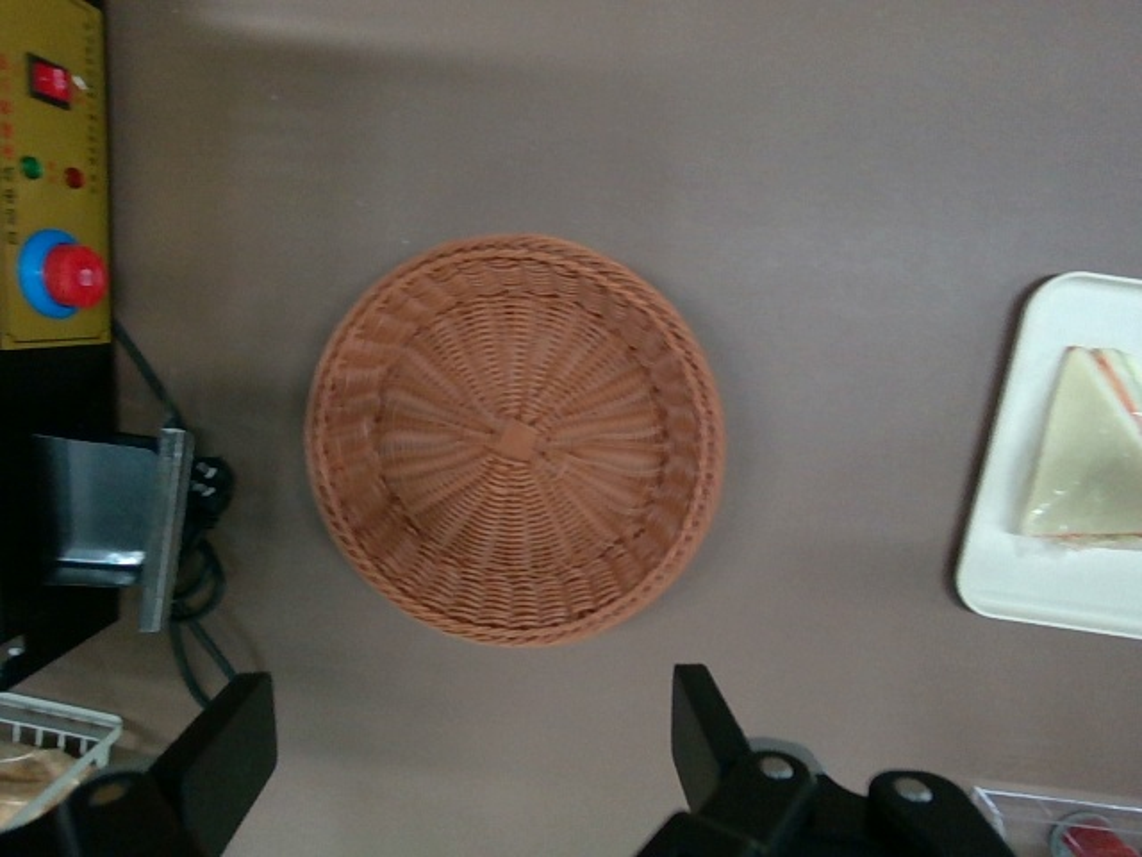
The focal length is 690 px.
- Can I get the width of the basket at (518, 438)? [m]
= 0.292
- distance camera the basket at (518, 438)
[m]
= 0.521
